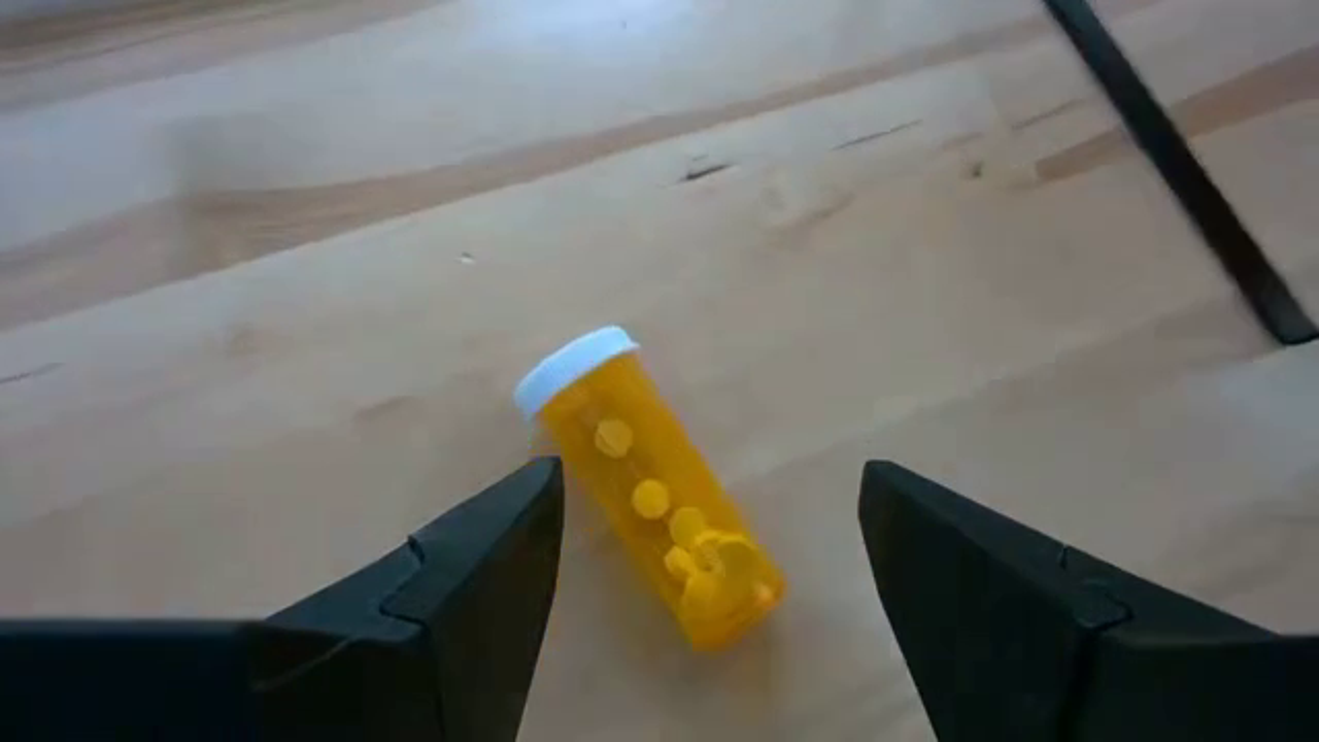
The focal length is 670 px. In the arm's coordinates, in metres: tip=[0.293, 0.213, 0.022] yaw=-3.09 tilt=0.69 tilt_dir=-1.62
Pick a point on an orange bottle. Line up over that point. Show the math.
Orange bottle: pixel (650, 495)
Going straight down, the gripper lands at: (709, 509)
Gap right in the image ≈ -0.011 m
Gap up in the image ≈ 0.003 m
Image right, in the arm's axes = (cos(yaw), sin(yaw)) = (cos(-3.09), sin(-3.09)) = (-0.999, -0.052)
Image up, in the arm's axes = (-sin(yaw), cos(yaw)) = (0.052, -0.999)
Move = gap right * image right + gap up * image up = -0.011 * (-0.999, -0.052) + 0.003 * (0.052, -0.999) = (0.011, -0.002) m
Goal = tip + move = (0.293, 0.213) + (0.011, -0.002) = (0.304, 0.211) m
Length of the move = sqrt(0.011^2 + (-0.002)^2) = 0.011 m
Lined up before moving (within 0.02 m)? 0.011 < 0.02, so yes
